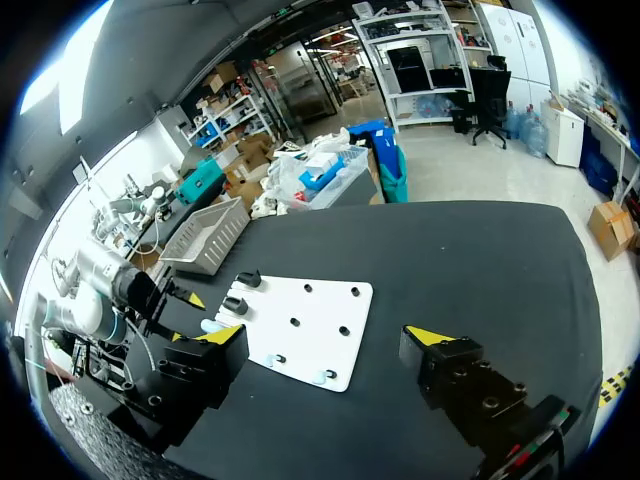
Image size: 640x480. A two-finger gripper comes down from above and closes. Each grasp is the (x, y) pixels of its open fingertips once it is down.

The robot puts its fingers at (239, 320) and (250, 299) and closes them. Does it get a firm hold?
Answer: Yes

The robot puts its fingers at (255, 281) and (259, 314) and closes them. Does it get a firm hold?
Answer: No

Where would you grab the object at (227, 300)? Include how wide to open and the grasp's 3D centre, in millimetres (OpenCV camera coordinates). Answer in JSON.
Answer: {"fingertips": [[234, 319], [245, 297]], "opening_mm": 48, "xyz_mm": [-158, 107, 360]}

